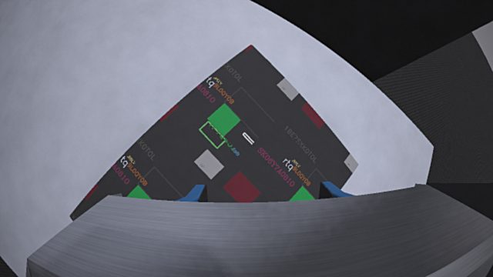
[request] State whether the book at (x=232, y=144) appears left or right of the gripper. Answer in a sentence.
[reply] To center on the book at (x=232, y=144), the arm must translate left.
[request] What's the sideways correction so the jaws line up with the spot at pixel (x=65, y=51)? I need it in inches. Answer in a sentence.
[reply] The lateral shift required before the jaws line up with the spot at pixel (x=65, y=51) is 9.2 in to the left.
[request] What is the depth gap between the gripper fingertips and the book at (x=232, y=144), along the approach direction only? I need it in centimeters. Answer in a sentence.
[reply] In the pointing direction, the distance still to close between the jaws and the book at (x=232, y=144) is 6.0 cm.
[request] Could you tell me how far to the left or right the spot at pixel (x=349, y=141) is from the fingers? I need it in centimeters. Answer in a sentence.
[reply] With respect to the gripper tips, the lateral displacement of the spot at pixel (x=349, y=141) is 11.4 cm to the right.
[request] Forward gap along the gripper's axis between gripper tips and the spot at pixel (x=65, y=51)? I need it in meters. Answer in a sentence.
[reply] Along the tool axis, the spot at pixel (x=65, y=51) sits beyond the tool tip by 0.082 m.
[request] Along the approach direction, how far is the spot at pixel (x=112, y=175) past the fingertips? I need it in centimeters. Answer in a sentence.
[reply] The axial distance from the jaws to the spot at pixel (x=112, y=175) is 3.3 cm.
